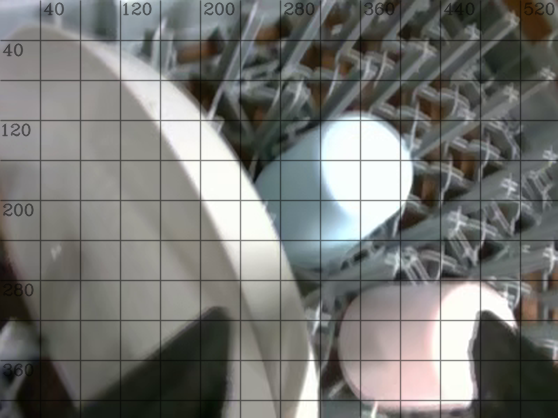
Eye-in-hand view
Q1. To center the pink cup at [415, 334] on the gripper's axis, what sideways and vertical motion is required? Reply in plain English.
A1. Adjust 3.3 cm right and 9.7 cm down.

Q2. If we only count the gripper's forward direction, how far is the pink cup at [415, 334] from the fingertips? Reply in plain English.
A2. Approximately 9.7 cm.

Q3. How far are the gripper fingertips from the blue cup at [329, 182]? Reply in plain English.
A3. 12.8 cm, roughly.

